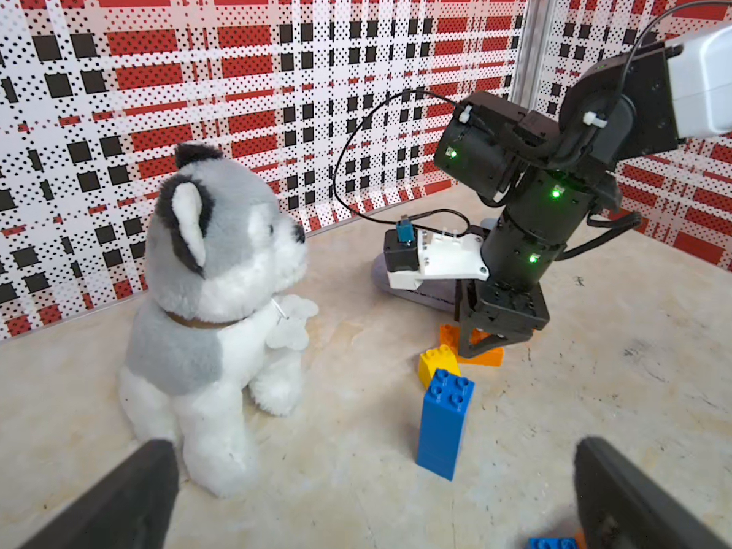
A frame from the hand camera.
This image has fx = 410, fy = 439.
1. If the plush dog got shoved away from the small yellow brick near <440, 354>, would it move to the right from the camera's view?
No.
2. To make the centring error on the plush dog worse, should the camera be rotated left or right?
Right.
